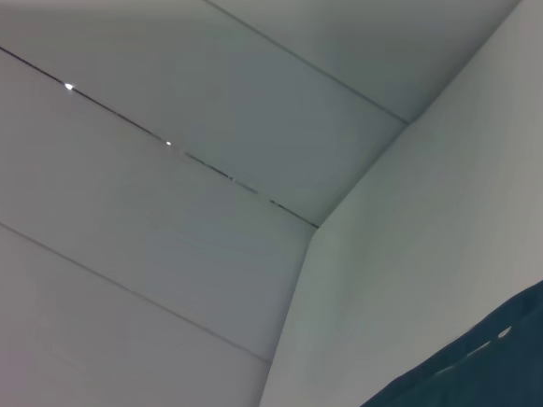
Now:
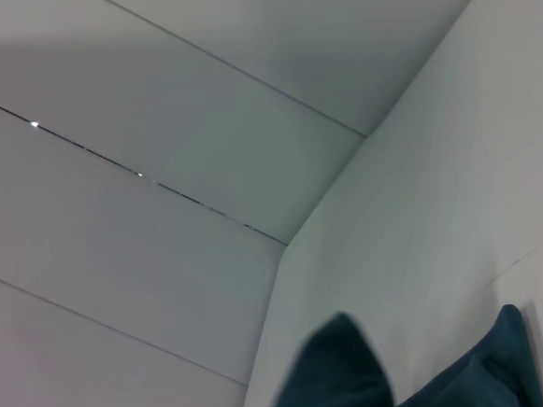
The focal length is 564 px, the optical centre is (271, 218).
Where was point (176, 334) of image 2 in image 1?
[200, 308]
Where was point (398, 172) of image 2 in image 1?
[442, 163]
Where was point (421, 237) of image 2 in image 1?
[467, 234]
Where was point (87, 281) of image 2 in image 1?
[115, 249]
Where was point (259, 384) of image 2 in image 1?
[280, 364]
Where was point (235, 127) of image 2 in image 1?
[272, 104]
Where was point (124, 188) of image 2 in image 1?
[156, 158]
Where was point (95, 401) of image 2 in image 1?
[118, 369]
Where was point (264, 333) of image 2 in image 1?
[287, 314]
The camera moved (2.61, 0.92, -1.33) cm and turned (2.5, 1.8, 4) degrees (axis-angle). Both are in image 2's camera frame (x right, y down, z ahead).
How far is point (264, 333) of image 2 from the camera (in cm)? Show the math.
Match in image 1: (287, 314)
Lens distortion: small
Corrected for the turn = (287, 314) rotated by (-2.5, -1.8, -4) degrees = (277, 339)
Shift in x = 277 - 264 = 13 px
Pixels from centre = 277 - 271 = 6 px
Depth = (focal length * move right - pixels from centre * move ahead) / shift = (564 * 2.61 - 6 * (-1.33)) / 13 = (1472.04 - (-7.98)) / 13 = 1480.02 / 13 = 113.8 cm
